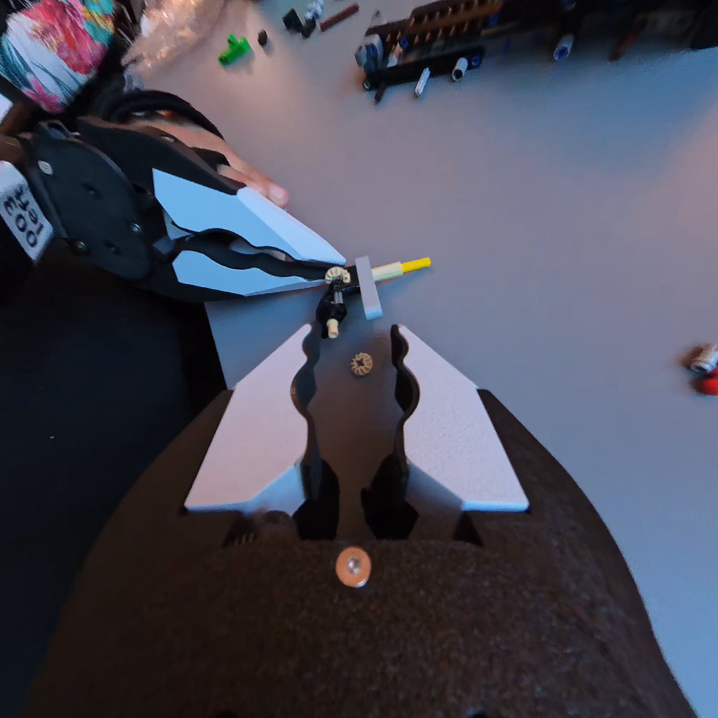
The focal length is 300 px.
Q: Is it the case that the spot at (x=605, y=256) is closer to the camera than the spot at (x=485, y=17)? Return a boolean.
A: true
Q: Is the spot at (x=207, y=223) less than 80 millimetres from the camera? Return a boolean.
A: false
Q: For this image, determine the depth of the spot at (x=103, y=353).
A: 193 millimetres
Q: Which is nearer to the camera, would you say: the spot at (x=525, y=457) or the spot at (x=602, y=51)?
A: the spot at (x=525, y=457)
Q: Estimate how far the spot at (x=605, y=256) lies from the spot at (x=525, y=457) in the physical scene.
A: 110 millimetres
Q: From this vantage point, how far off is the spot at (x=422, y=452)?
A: 74 millimetres
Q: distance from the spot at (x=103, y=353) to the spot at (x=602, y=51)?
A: 330 millimetres
